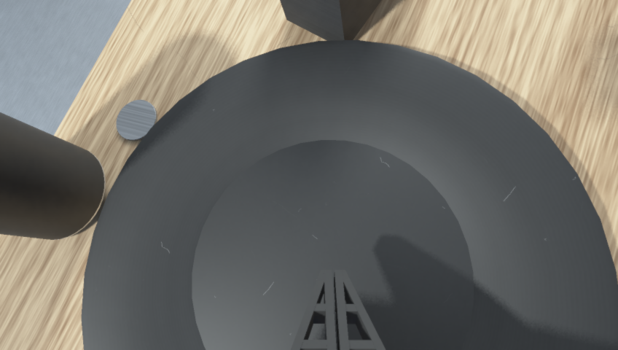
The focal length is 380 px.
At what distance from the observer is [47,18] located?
1538mm

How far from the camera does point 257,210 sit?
18.9 centimetres

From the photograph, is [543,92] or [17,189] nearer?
[17,189]

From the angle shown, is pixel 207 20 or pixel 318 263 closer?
pixel 318 263

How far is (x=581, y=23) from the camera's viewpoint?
0.190 m

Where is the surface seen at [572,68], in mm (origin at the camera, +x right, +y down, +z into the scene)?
(129, -52, 185)

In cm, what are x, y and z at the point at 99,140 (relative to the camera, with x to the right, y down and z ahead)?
(-12.2, -2.0, 22.0)

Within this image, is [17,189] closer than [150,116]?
Yes

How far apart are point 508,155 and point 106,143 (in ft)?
0.698

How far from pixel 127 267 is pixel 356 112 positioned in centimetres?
13.5

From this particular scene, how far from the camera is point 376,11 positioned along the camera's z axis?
0.693ft

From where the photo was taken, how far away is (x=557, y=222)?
0.509 ft

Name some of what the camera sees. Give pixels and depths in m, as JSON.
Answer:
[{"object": "coin", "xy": [136, 119], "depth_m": 0.217}, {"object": "plate", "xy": [355, 196], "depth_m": 0.182}]

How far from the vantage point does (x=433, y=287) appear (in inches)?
6.54

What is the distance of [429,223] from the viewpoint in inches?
6.82

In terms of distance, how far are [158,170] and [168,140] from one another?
17 millimetres

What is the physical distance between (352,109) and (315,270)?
0.266 ft

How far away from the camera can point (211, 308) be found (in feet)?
0.591
